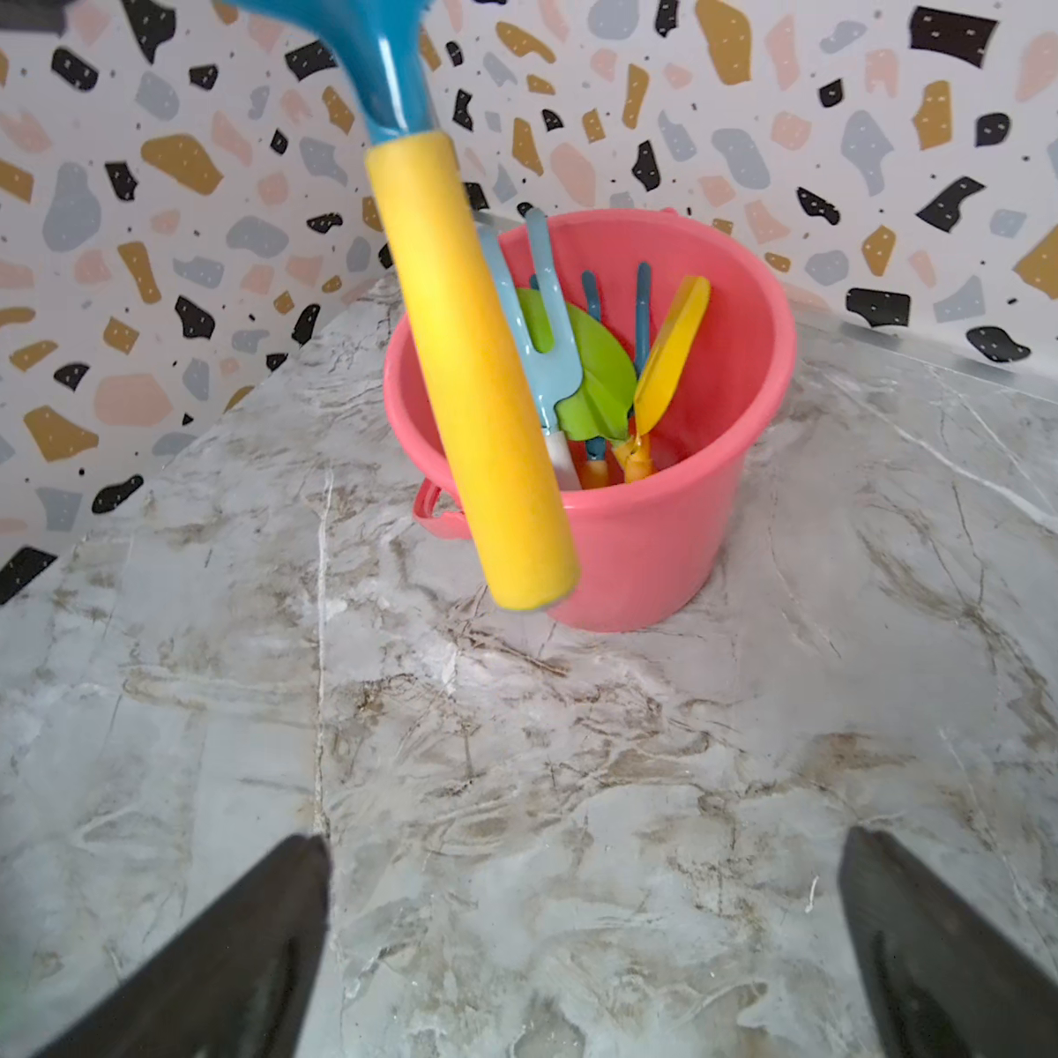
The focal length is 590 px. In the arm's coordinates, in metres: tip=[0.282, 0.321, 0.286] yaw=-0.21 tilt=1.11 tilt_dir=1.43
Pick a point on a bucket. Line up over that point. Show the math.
Bucket: at (656, 539)
Where the gripper would land: (666, 962)
Gap right in the image ≈ 0.012 m
Gap up in the image ≈ 0.156 m
Image right, in the arm's axes = (cos(yaw), sin(yaw)) = (cos(-0.21), sin(-0.21)) = (0.978, -0.208)
Image up, in the arm's axes = (-sin(yaw), cos(yaw)) = (0.208, 0.978)
Move = gap right × image right + gap up × image up = 0.012 × (0.978, -0.208) + 0.156 × (0.208, 0.978) = (0.044, 0.150) m
Goal = tip + move = (0.282, 0.321) + (0.044, 0.150) = (0.326, 0.471) m
Length of the move = √(0.044² + 0.150²) = 0.156 m
Lined up already (within 0.02 m)? 0.156 ≥ 0.02, so no
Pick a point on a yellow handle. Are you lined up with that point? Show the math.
Yellow handle: at (482, 366)
Where the gripper would land: (666, 962)
Gap right in the image ≈ -0.022 m
Gap up in the image ≈ 0.089 m
Image right, in the arm's axes = (cos(yaw), sin(yaw)) = (cos(-0.21), sin(-0.21)) = (0.978, -0.208)
Image up, in the arm's axes = (-sin(yaw), cos(yaw)) = (0.208, 0.978)
Move = gap right × image right + gap up × image up = -0.022 × (0.978, -0.208) + 0.089 × (0.208, 0.978) = (-0.003, 0.092) m
Goal = tip + move = (0.282, 0.321) + (-0.003, 0.092) = (0.279, 0.413) m
Length of the move = √((-0.003)² + 0.092²) = 0.092 m
Lined up (within 0.02 m)? 0.092 ≥ 0.02, so no
